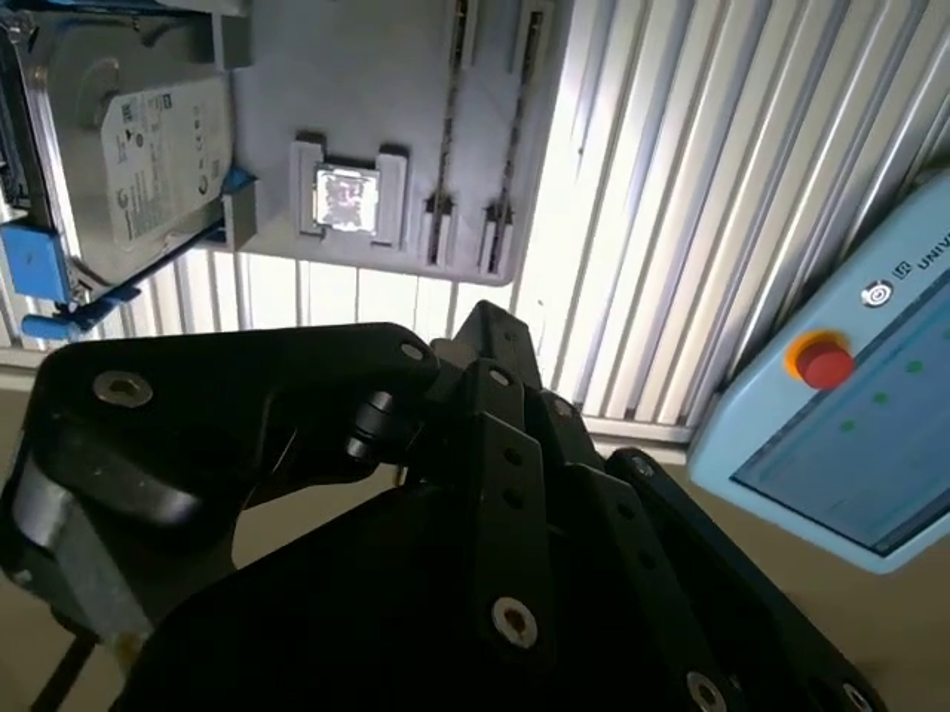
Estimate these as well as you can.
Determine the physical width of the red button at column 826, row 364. 29 mm
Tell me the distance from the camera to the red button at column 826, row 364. 351 mm
